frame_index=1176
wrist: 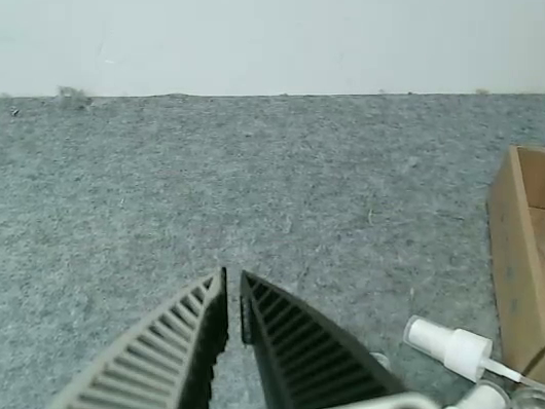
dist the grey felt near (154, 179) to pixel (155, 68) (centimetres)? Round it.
That's roughly 18 cm.
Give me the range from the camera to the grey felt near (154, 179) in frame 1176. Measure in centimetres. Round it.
The camera is 47 cm from the grey felt near (154, 179) in frame 1176.
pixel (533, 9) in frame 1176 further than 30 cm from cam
Yes.
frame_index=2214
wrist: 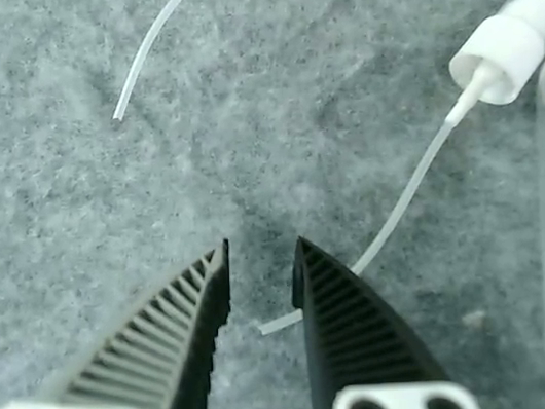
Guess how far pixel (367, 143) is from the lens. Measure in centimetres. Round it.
15 cm or so.
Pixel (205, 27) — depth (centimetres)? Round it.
17 cm from the camera.
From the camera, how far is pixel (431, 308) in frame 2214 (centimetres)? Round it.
Depth: 14 cm.
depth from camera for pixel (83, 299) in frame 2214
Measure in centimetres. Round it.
It's about 16 cm away.
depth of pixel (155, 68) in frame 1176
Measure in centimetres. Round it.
Somewhere near 57 cm.
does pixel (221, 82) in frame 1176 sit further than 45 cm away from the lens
Yes.
